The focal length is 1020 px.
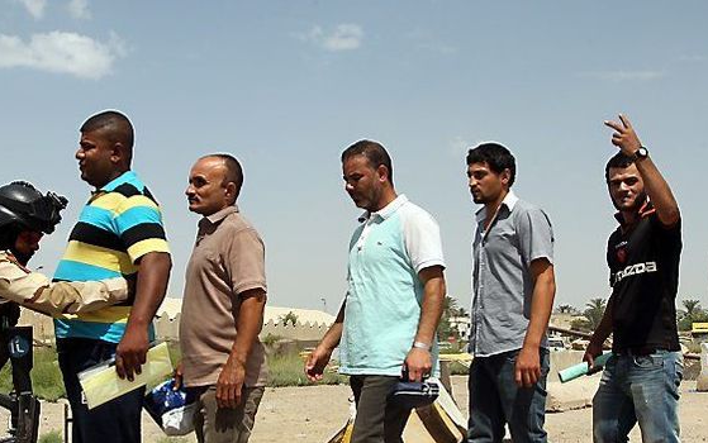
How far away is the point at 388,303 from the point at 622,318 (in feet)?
4.69

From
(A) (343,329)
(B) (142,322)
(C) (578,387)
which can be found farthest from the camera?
(C) (578,387)

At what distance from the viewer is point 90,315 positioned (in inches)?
178

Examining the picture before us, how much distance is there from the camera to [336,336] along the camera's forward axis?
18.0 feet

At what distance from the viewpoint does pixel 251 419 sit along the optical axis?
476 centimetres

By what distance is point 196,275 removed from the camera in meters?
4.81

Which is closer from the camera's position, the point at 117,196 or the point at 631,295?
the point at 117,196

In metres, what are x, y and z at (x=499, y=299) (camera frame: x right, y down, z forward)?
(0.76, 0.41, 5.34)

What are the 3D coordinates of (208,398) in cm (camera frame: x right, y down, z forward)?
(-68, 83, 470)

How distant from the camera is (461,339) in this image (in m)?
42.6

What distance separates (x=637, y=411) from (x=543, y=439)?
0.63 meters

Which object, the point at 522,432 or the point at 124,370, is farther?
the point at 522,432

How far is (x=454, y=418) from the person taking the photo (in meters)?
9.39

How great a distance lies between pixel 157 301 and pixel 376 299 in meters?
1.12

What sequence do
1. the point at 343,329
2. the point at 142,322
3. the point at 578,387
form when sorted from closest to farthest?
the point at 142,322 < the point at 343,329 < the point at 578,387

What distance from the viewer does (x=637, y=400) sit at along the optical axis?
546 cm

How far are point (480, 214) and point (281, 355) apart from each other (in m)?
28.5

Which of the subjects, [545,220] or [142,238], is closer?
[142,238]

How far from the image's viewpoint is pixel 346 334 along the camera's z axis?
5.05m

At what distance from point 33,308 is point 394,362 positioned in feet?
5.59

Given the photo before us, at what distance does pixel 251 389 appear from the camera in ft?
15.6

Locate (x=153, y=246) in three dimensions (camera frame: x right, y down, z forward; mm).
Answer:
(-895, 110, 4504)

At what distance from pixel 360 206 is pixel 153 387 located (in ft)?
4.60
